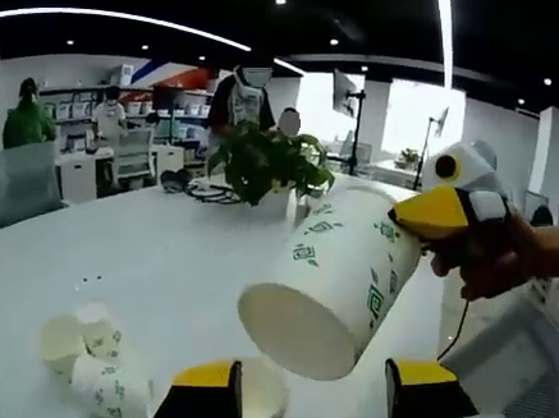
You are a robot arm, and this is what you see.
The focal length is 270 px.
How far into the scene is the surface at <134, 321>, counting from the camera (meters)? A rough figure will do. approx. 0.4 metres
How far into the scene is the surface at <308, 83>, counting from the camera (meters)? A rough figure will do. approx. 5.9 metres
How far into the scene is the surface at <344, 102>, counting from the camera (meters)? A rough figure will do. approx. 2.1 metres
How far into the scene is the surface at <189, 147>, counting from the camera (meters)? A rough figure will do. approx. 5.1 metres
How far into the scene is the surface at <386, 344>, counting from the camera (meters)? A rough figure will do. approx. 0.4 metres
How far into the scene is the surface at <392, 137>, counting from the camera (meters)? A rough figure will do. approx. 5.3 metres
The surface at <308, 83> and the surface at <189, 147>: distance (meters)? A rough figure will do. approx. 3.1 metres
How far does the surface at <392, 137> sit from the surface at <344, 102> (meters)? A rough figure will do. approx. 3.7 metres
